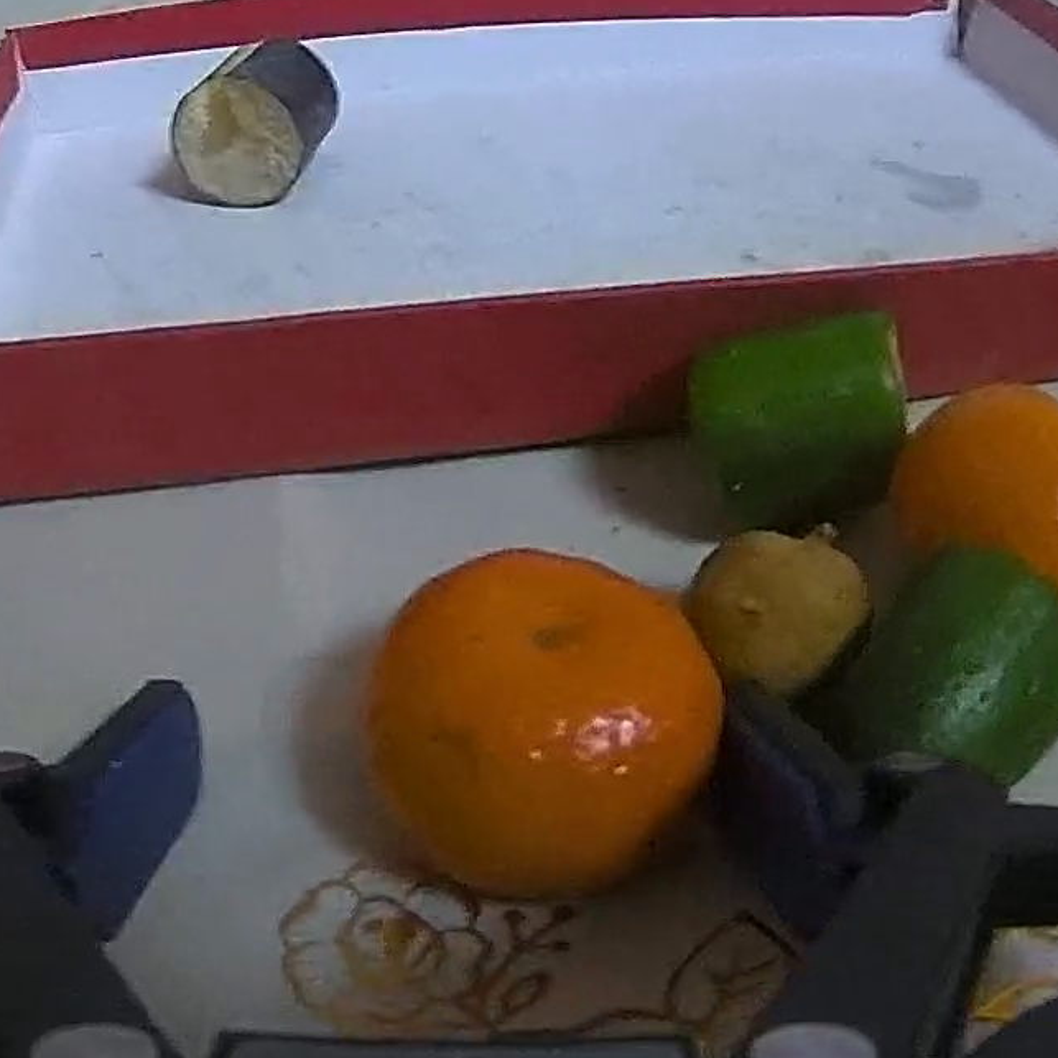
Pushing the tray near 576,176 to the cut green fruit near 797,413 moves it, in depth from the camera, closer
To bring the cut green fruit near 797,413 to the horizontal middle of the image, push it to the left.
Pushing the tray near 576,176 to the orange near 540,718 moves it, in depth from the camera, closer
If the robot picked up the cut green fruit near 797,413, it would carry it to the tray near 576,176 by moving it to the left in the frame.
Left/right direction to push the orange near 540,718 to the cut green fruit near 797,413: right.
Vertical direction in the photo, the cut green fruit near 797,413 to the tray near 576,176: up.
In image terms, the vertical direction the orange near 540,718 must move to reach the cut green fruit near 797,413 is up.
